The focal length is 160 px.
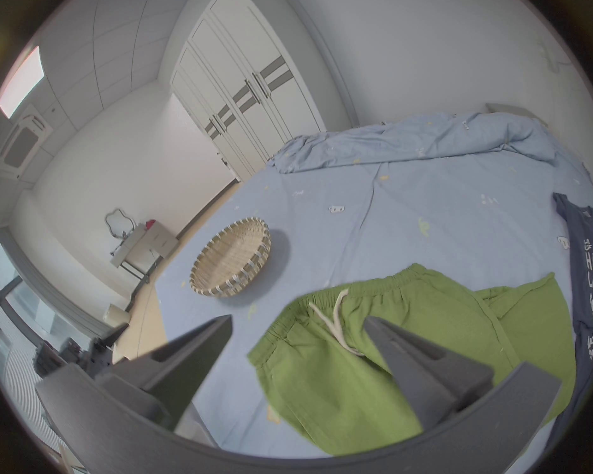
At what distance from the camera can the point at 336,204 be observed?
481mm

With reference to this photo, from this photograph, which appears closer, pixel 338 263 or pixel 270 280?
pixel 338 263

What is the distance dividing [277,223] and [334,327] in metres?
0.406

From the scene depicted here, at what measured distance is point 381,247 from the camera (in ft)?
1.035

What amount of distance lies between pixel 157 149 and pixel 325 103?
9.607ft

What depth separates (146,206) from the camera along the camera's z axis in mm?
2181

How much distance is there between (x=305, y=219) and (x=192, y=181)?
3.113 m

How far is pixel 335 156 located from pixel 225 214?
0.680m

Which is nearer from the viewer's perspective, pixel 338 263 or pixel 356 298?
pixel 356 298

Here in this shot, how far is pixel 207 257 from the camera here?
0.528m

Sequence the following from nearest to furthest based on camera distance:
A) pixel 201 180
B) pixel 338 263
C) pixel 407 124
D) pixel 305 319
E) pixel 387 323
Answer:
pixel 387 323 → pixel 305 319 → pixel 338 263 → pixel 407 124 → pixel 201 180

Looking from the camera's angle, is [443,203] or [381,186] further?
[381,186]

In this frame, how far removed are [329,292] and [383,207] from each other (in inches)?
10.21

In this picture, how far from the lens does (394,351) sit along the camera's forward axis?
0.062 metres

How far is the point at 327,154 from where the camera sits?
0.702 m

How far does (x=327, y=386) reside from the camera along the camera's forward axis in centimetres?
17.7

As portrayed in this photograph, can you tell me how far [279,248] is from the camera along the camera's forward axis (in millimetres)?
466

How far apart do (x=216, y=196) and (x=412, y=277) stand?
3431 mm

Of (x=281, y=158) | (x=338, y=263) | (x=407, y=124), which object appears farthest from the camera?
(x=281, y=158)

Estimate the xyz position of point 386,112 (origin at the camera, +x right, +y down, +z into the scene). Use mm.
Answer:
(776, -1076, 1089)

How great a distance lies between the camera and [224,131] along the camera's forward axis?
1575mm

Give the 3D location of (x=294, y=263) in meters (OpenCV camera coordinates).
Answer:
(-0.004, 0.065, 0.402)

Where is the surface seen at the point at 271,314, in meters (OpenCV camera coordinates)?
(-0.055, 0.169, 0.333)
